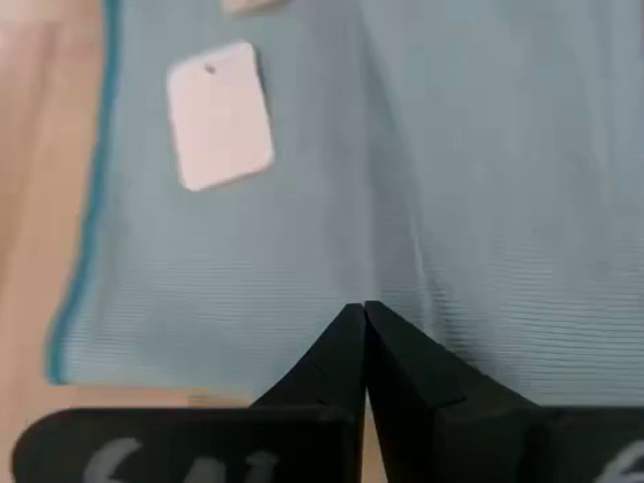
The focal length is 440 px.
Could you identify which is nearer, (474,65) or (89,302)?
(474,65)

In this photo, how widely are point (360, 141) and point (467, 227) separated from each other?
0.141 ft

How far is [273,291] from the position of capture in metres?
0.137

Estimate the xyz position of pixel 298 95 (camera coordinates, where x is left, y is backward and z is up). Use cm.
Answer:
(0.8, -14.9, 5.0)

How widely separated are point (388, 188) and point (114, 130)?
11.0cm

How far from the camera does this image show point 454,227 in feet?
0.409

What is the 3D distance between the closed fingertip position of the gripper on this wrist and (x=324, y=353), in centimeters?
3.5

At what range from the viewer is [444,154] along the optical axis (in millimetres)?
130

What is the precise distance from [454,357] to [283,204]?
8.2cm

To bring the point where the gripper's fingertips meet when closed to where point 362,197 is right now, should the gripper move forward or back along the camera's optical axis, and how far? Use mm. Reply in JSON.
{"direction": "forward", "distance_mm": 25}

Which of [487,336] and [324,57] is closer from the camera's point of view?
[487,336]

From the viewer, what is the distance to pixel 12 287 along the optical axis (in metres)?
0.164

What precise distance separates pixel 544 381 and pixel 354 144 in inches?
3.39

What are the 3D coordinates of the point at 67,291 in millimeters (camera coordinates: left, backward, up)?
(93, -157, -18)

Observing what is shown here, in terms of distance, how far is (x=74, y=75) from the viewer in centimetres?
18.0

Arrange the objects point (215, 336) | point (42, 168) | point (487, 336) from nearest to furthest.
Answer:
point (487, 336) → point (215, 336) → point (42, 168)

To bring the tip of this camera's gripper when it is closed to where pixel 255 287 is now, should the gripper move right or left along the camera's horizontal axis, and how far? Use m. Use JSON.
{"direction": "left", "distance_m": 0.031}

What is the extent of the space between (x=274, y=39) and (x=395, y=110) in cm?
5.5

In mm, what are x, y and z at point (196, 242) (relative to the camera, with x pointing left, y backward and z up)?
(43, -148, 0)

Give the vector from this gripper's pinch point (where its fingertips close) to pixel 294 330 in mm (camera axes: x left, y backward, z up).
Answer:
(18, -23, -7)

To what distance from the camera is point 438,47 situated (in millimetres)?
137

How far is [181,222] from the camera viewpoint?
151 millimetres

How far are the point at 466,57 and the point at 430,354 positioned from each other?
100 mm

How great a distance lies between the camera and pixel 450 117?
131 mm

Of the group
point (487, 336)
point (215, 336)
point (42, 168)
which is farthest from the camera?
point (42, 168)

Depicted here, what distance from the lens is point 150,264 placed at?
15.1 cm

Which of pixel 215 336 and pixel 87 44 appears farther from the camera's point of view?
pixel 87 44
